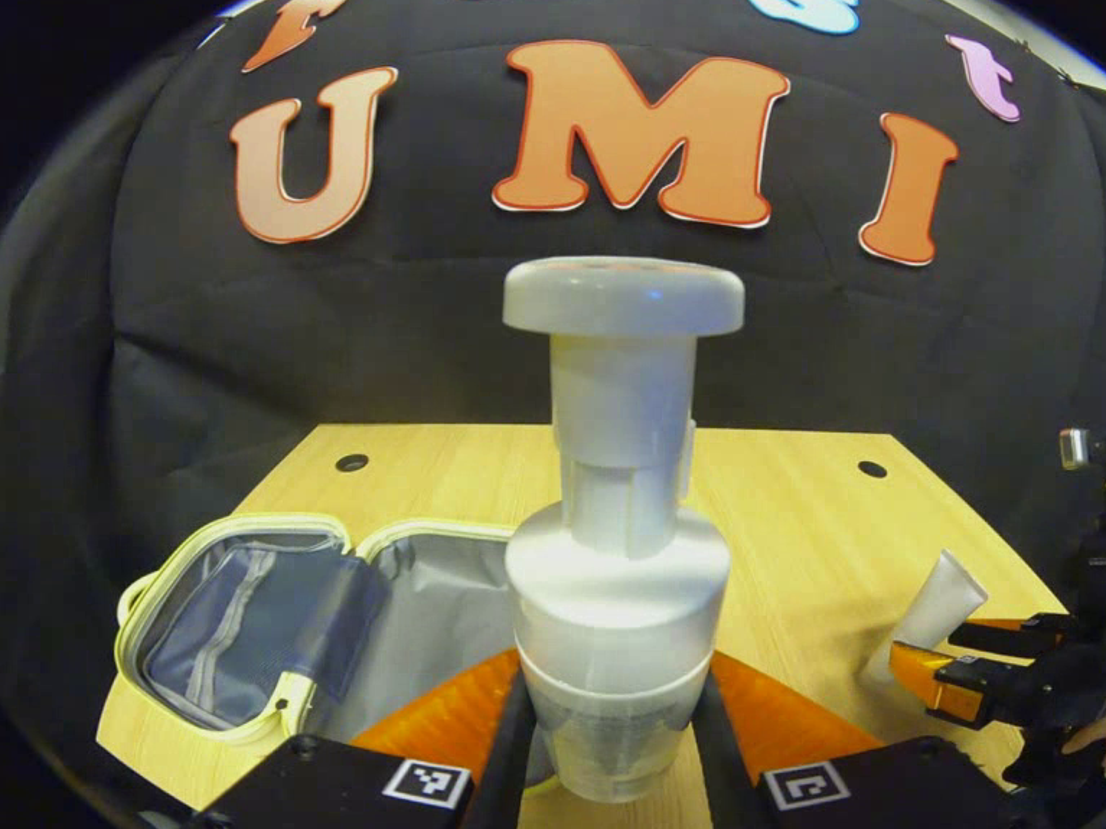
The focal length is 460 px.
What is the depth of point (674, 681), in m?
0.10
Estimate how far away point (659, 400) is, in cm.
7.3
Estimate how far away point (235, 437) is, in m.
0.72
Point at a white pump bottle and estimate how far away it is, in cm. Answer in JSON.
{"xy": [620, 560], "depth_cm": 8.9}
